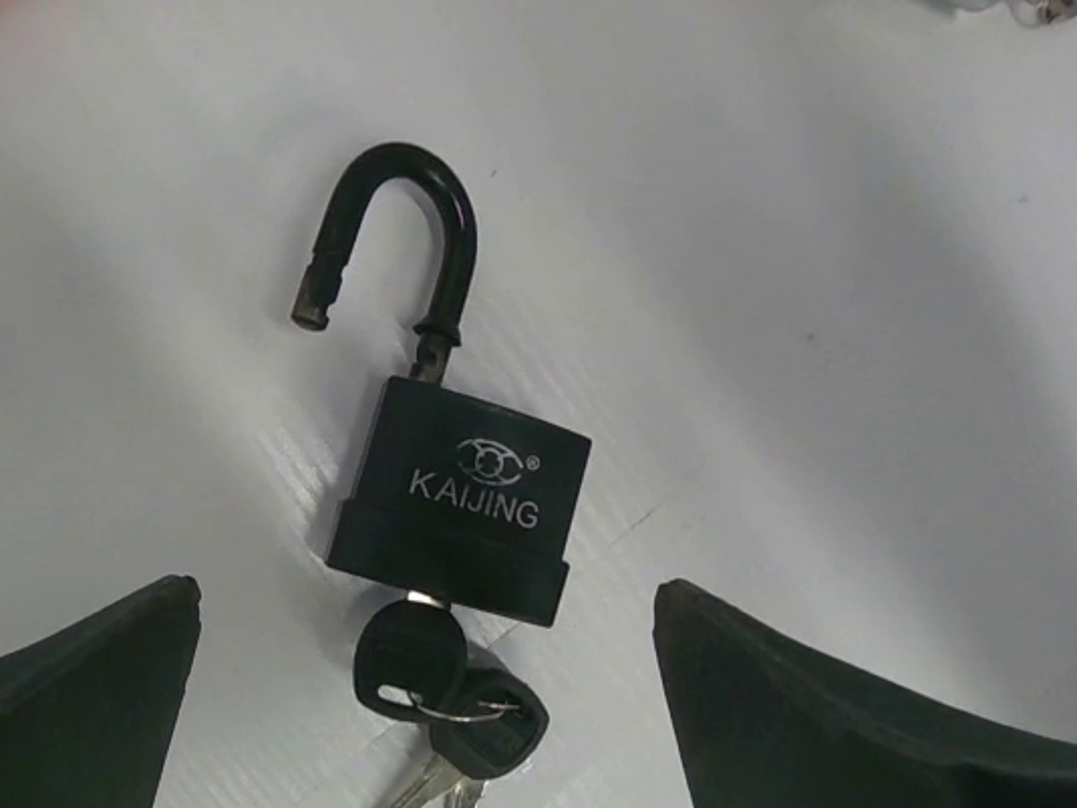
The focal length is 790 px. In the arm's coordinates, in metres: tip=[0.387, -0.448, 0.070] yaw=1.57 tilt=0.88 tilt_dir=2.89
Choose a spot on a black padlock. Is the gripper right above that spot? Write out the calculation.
Black padlock: at (457, 514)
Spot straight below the gripper: (387, 573)
Gap right in the image ≈ 0.016 m
Gap up in the image ≈ 0.013 m
Image right, in the arm's axes = (cos(yaw), sin(yaw)) = (cos(1.57), sin(1.57)) = (0.001, 1.000)
Image up, in the arm's axes = (-sin(yaw), cos(yaw)) = (-1.000, 0.001)
Move = gap right · image right + gap up · image up = 0.016 · (0.001, 1.000) + 0.013 · (-1.000, 0.001) = (-0.013, 0.016) m
Target = tip + move = (0.387, -0.448) + (-0.013, 0.016) = (0.374, -0.432) m
Distance to move = √((-0.013)² + 0.016²) = 0.021 m
Lined up (within 0.02 m)? 0.021 ≥ 0.02, so no
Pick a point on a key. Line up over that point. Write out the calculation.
Key: at (411, 649)
Spot straight below the gripper: (387, 573)
Gap right in the image ≈ 0.007 m
Gap up in the image ≈ -0.019 m
Image right, in the arm's axes = (cos(yaw), sin(yaw)) = (cos(1.57), sin(1.57)) = (0.001, 1.000)
Image up, in the arm's axes = (-sin(yaw), cos(yaw)) = (-1.000, 0.001)
Move = gap right · image right + gap up · image up = 0.007 · (0.001, 1.000) + (-0.019) · (-1.000, 0.001) = (0.019, 0.007) m
Target = tip + move = (0.387, -0.448) + (0.019, 0.007) = (0.406, -0.441) m
Distance to move = √(0.019² + 0.007²) = 0.02025 m
Already lined up (within 0.02 m)? 0.02025 ≥ 0.02, so no
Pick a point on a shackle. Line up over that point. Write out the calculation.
Shackle: at (385, 162)
Spot straight below the gripper: (387, 573)
Gap right in the image ≈ 0.000 m
Gap up in the image ≈ 0.093 m
Image right, in the arm's axes = (cos(yaw), sin(yaw)) = (cos(1.57), sin(1.57)) = (0.001, 1.000)
Image up, in the arm's axes = (-sin(yaw), cos(yaw)) = (-1.000, 0.001)
Move = gap right · image right + gap up · image up = 0.000 · (0.001, 1.000) + 0.093 · (-1.000, 0.001) = (-0.093, 0.000) m
Target = tip + move = (0.387, -0.448) + (-0.093, 0.000) = (0.294, -0.448) m
Distance to move = √((-0.093)² + 0.000²) = 0.093 m
Already lined up (within 0.02 m)? 0.093 ≥ 0.02, so no
